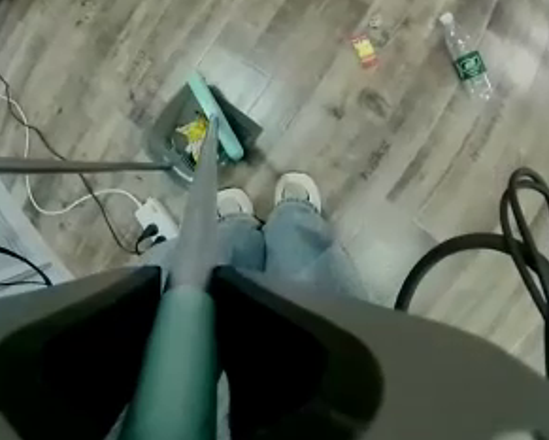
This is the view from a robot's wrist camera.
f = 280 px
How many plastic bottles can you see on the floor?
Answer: Just one bottle.
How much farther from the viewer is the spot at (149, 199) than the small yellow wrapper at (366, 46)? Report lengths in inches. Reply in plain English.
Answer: About 4.2 inches.
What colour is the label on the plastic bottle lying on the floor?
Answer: The label on the bottle is green.
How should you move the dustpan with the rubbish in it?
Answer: Keep it level so nothing spills.
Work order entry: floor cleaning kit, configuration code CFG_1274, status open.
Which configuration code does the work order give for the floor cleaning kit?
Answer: The configuration code is CFG_1274.
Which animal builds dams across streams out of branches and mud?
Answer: Beavers build dams out of branches and mud.
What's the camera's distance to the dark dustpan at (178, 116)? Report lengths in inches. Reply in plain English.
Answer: Its depth is about 27.8 inches.
